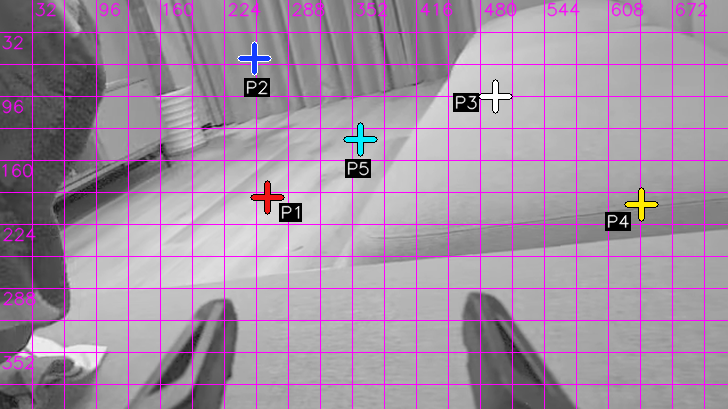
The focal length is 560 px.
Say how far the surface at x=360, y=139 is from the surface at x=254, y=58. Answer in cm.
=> 168 cm.
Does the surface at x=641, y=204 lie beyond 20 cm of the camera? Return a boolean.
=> True
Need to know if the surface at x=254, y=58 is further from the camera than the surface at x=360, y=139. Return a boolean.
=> True
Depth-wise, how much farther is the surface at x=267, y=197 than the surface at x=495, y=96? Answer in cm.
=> 114 cm.
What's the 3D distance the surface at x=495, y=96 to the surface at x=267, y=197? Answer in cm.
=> 129 cm.
